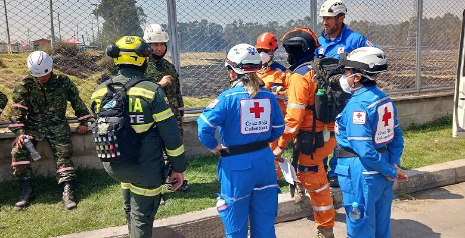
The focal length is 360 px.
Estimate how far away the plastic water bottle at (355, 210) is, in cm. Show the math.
Endpoints: (356, 202), (354, 221)
True size: about 15.4 cm
Size in the image = sqrt((356 - 354)^2 + (221 - 202)^2) = 19 px
Depth = focal length * true size / size in the image = 360 * 15.4 / 19 = 291.8 cm
